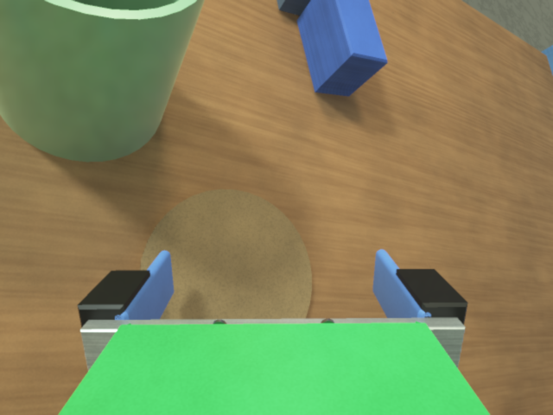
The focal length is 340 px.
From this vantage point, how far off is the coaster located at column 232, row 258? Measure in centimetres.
Maybe 19.8 cm.

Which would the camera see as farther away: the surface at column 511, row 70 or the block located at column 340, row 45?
Probably the surface at column 511, row 70.

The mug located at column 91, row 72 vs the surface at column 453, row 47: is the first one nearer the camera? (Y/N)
Y

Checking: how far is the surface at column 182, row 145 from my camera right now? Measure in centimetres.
Maybe 20.8 cm.

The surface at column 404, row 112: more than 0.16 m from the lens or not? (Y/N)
Y

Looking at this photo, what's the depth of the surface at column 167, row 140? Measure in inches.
The depth is 8.0 in.

